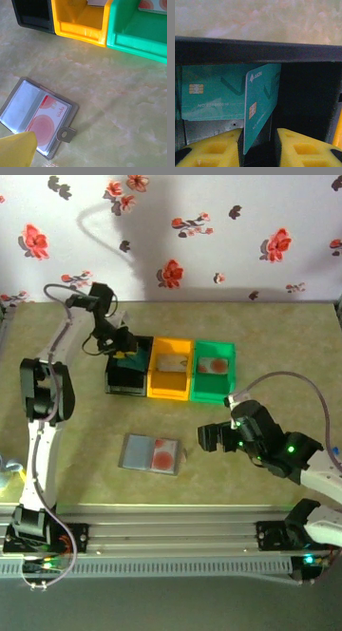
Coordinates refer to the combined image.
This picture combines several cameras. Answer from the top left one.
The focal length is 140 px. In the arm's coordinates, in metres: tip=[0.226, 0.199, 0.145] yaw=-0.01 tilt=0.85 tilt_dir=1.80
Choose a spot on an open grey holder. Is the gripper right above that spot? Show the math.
Open grey holder: pixel (23, 104)
Where the gripper would land: (125, 137)
Error right in the picture ≈ -0.196 m
Error up in the picture ≈ 0.064 m
Picture right, in the arm's axes = (cos(yaw), sin(yaw)) = (cos(-0.01), sin(-0.01)) = (1.000, -0.010)
Picture up, in the arm's axes = (-sin(yaw), cos(yaw)) = (0.010, 1.000)
Move = error right × picture right + error up × picture up = -0.196 × (1.000, -0.010) + 0.064 × (0.010, 1.000) = (-0.195, 0.066) m
Goal = tip + move = (0.226, 0.199) + (-0.195, 0.066) = (0.031, 0.265) m
Length of the move = √((-0.195)² + 0.066²) = 0.206 m
Lined up (within 0.02 m)? 0.206 ≥ 0.02, so no
